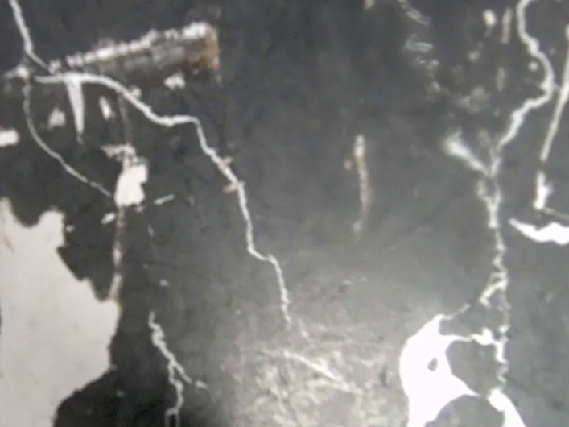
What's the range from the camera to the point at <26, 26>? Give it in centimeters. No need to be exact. Close to 7 centimeters.
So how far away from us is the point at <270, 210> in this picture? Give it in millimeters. 88 millimeters, roughly.
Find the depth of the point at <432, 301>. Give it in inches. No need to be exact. 4 inches, roughly.
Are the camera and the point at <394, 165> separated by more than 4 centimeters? yes
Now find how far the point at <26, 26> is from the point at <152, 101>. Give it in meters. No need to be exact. About 0.02 meters, straight-line.
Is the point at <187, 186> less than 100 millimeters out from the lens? yes
